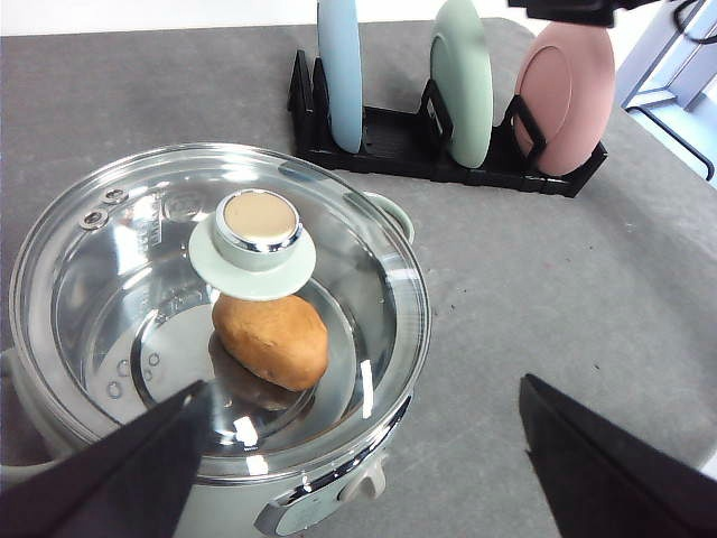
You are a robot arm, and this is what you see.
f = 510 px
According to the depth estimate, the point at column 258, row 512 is 27.2 cm from the camera.
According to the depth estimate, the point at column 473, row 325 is 53.3 cm from the camera.
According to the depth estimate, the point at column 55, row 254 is 29.9 cm from the camera.
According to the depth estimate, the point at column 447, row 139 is 64.6 cm from the camera.
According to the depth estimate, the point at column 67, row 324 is 30.4 cm from the camera.
